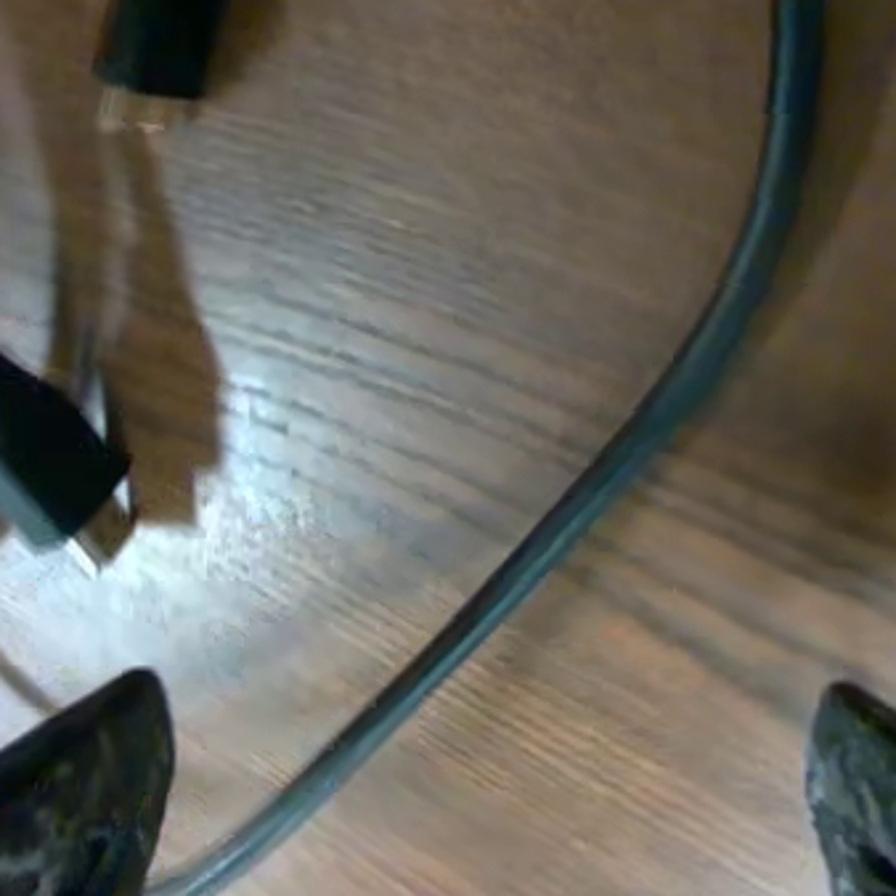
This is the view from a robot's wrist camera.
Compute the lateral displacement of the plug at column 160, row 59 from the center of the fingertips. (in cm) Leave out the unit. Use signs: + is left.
4.9
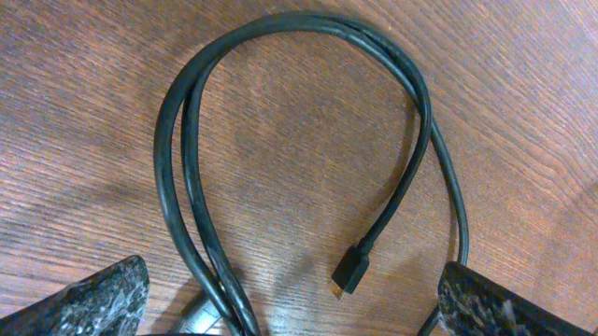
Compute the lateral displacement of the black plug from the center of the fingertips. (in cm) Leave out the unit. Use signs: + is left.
-2.9
